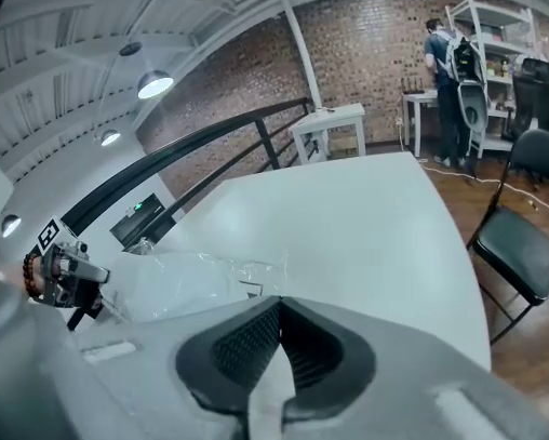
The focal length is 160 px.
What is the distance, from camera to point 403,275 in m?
0.133

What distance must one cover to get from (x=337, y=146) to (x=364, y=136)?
1.698ft

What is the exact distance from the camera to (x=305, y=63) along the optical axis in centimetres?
163.3

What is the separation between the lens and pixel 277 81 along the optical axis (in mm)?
2035

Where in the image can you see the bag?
[184,279]

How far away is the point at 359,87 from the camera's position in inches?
66.29

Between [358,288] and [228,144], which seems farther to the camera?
[228,144]

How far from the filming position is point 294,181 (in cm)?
37.1

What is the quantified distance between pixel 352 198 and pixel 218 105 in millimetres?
3334

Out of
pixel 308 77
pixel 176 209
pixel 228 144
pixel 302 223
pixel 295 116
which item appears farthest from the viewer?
pixel 228 144

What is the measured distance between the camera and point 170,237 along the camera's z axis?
390 millimetres

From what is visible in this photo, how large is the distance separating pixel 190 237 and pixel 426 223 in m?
0.425

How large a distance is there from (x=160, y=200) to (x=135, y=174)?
528.7cm

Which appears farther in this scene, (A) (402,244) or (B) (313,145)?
(B) (313,145)

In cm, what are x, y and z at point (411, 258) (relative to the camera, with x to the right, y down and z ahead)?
(14.5, 4.3, 14.0)

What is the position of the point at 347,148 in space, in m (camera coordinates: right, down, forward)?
(1.022, -1.004, 2.061)

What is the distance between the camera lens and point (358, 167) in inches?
12.44

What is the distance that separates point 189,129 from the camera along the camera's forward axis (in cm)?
311.7
